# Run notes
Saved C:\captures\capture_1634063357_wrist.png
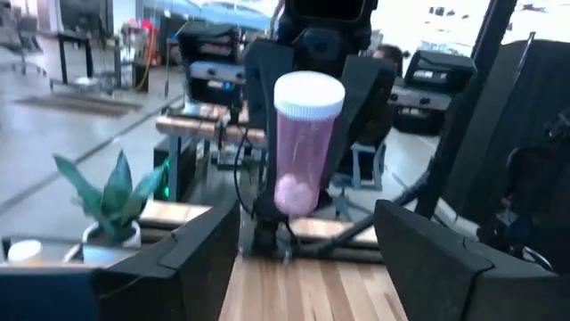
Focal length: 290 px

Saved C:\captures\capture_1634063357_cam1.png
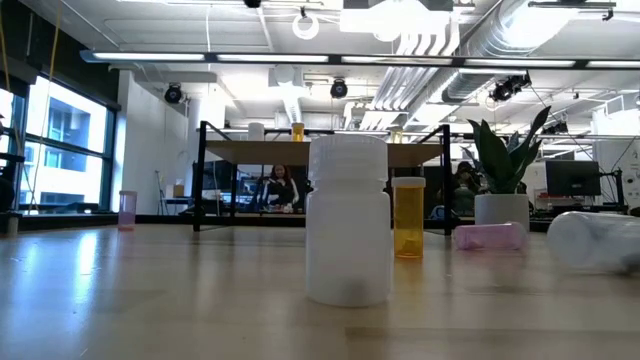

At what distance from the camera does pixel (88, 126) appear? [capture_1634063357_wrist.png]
11.9 feet
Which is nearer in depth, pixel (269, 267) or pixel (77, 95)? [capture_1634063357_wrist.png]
pixel (269, 267)
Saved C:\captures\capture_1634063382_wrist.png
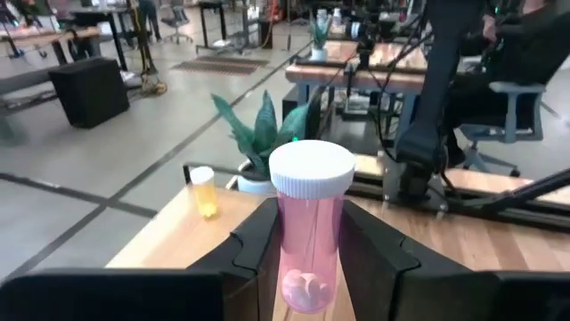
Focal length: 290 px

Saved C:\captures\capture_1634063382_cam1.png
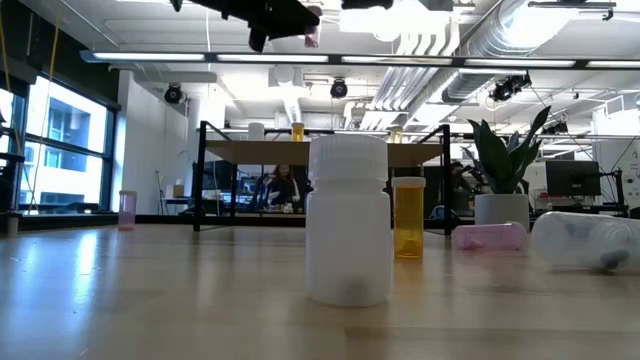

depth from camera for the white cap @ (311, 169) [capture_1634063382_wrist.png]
0.3 feet
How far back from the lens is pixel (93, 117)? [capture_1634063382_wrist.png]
9.5 feet
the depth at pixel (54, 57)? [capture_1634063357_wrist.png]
16.7 feet
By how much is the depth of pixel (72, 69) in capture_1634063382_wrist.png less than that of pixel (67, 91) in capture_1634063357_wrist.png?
7.1 feet
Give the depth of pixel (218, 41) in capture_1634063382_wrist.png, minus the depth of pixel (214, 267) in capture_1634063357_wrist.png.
18.6 feet
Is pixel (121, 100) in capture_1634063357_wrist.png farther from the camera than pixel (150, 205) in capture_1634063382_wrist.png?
yes
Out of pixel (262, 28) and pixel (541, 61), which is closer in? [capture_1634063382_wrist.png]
pixel (541, 61)
